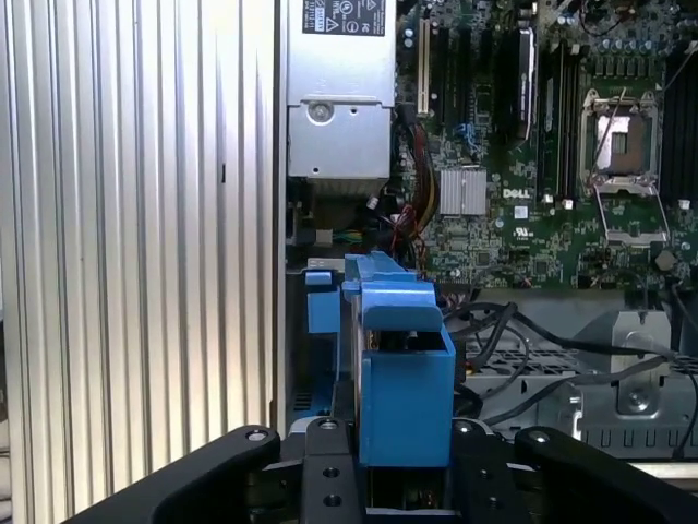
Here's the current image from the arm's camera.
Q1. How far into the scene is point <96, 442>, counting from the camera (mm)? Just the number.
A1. 429

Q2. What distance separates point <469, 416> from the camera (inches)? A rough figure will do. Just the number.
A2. 13

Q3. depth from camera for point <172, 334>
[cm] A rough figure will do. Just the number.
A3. 43

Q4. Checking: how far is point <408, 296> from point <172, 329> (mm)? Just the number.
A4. 373

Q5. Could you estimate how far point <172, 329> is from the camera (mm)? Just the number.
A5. 429

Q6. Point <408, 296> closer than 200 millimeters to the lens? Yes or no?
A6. Yes.

